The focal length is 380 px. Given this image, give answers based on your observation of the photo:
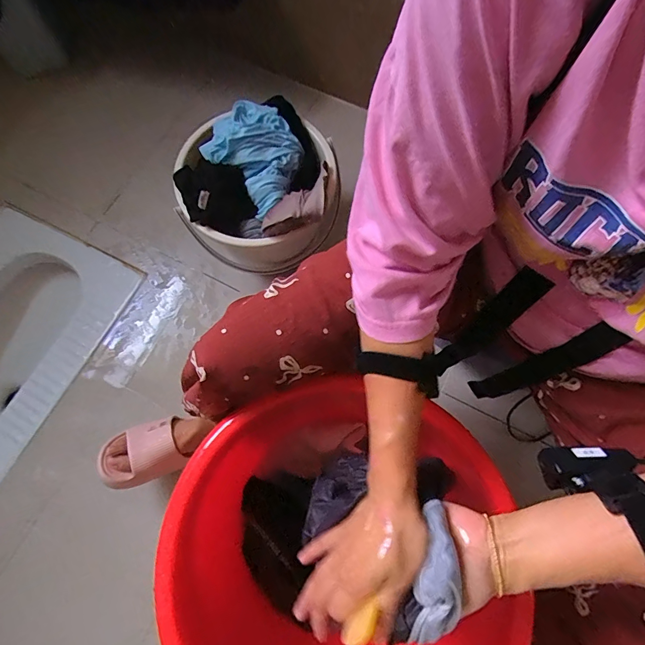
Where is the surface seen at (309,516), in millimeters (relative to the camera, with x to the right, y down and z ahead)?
(-15, 229, 444)

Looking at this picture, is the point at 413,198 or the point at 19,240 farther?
the point at 19,240

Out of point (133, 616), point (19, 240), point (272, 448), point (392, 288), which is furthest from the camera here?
point (19, 240)

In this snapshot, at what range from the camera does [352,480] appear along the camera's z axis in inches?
15.42

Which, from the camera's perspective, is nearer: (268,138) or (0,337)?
(268,138)

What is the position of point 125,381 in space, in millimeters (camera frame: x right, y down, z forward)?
(-417, 124, 796)

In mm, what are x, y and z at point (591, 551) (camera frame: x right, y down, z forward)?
(200, 171, 280)

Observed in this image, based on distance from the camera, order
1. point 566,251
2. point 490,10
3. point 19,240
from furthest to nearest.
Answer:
point 19,240 → point 566,251 → point 490,10

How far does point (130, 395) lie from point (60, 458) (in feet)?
0.538

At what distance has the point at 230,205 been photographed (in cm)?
63.6

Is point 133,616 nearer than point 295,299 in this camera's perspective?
No

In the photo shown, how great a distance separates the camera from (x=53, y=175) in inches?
42.59

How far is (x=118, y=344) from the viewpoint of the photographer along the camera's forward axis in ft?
2.677

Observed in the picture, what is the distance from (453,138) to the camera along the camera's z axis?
232mm

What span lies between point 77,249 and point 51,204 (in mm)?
282

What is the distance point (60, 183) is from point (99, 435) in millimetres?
845

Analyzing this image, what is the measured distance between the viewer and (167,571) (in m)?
0.395

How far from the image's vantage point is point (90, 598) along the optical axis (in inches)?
26.92

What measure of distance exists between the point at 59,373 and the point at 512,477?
0.945 metres

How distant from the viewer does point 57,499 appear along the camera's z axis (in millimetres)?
721

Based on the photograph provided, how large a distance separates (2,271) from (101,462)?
0.543 m

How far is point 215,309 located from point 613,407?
0.714m

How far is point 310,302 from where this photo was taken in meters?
0.382
